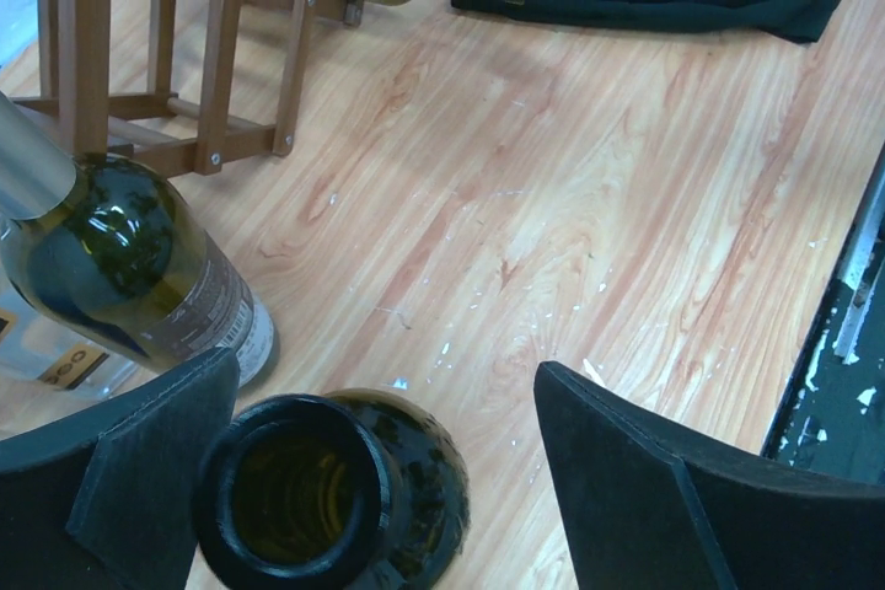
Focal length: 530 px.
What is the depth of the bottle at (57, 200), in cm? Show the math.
Physical span ≈ 5.4 cm
Edges: (7, 272), (90, 154)
Span in the image = √((90 − 7)² + (272 − 154)²) = 144 px
Depth = focal length × physical span ÷ span in the image = 530 × 5.4 ÷ 144 = 19.9 cm
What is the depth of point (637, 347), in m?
0.37
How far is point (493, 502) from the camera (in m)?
0.34
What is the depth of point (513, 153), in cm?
43.7
